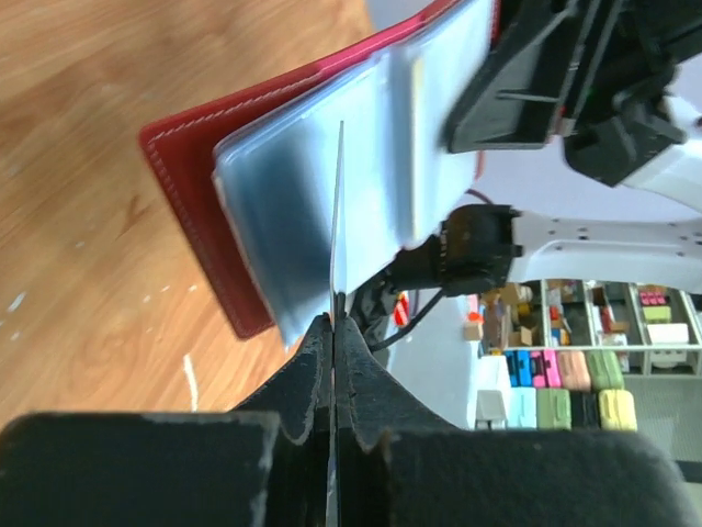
**Question:** Compared with pixel (384, 236), is pixel (565, 67) farther from the camera? Format: JSON
**Answer:** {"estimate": true}

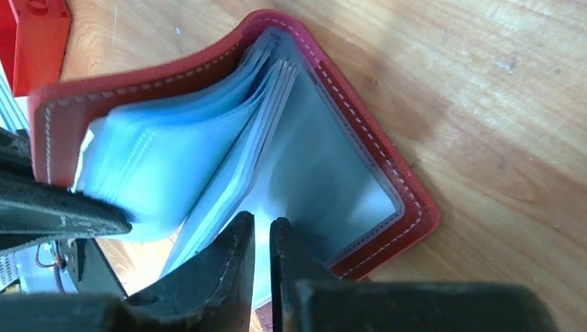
**Question:** Compared with pixel (543, 209), is pixel (71, 246) farther from the camera? Format: JSON
**Answer:** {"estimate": true}

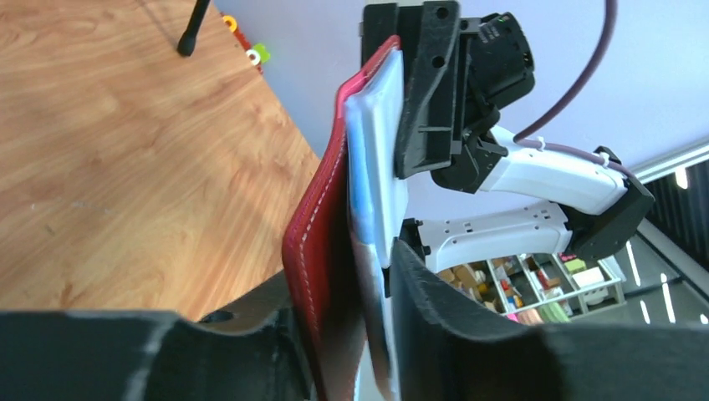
**Question:** Compared with pixel (691, 203), is pixel (584, 185) farther from the camera? Format: JSON
**Answer:** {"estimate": false}

